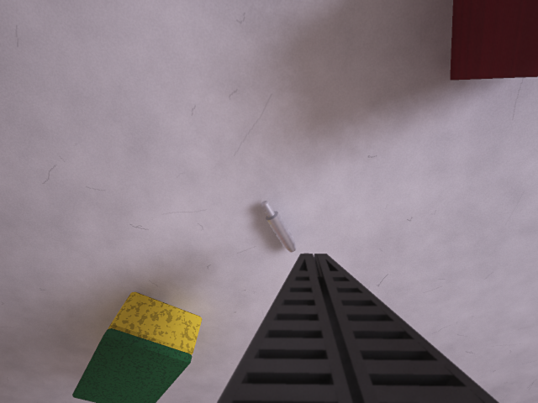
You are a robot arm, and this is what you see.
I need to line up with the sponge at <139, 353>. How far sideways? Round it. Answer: The TCP must translate sideways to align with the sponge at <139, 353>, by 11 cm to the left.
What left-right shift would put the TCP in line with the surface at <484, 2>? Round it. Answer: Laterally, the surface at <484, 2> lies away from the gripper tips by 6 cm to the right.
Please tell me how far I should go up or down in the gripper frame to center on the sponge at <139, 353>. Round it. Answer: The TCP, moving up or down in the tool frame to center on the sponge at <139, 353>, needs to go 9 cm down.
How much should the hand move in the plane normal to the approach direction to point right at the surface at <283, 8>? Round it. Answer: You point straight at the surface at <283, 8> after moving 2 cm to the left and 11 cm up.
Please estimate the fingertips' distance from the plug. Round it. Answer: The separation between the fingertips and the plug measures 4 cm.
